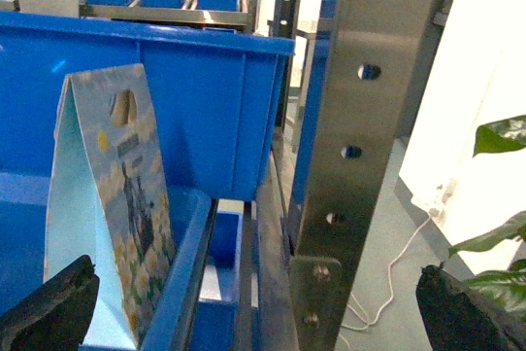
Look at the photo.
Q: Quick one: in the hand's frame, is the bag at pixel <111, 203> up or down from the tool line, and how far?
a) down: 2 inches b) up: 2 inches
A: a
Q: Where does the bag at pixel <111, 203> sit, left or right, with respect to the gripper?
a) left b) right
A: a
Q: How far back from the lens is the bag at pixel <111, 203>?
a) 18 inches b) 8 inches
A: b
